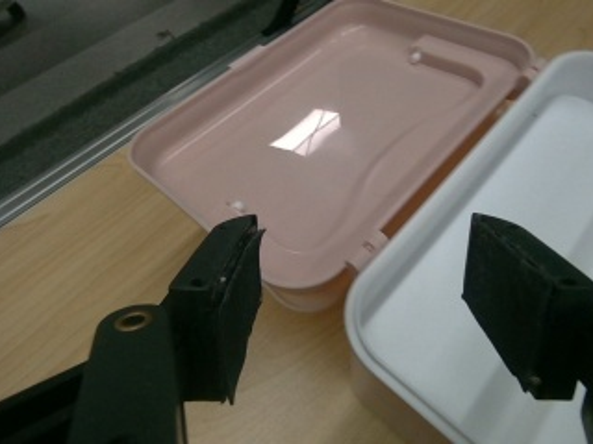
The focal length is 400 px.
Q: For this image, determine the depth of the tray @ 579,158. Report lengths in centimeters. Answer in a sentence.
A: The tray @ 579,158 is at a depth of 20.9 cm.
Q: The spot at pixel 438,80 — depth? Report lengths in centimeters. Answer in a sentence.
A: The distance between the lens and the spot at pixel 438,80 is 26.5 cm.
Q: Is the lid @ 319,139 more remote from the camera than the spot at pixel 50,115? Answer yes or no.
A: no
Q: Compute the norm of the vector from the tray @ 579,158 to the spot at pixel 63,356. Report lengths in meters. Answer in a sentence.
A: The tray @ 579,158 and the spot at pixel 63,356 sit about 0.347 m from each other.
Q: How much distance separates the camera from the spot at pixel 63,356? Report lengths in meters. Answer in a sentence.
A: The distance from the camera to the spot at pixel 63,356 is 0.285 m.
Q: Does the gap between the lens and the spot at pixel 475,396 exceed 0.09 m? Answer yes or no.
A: yes
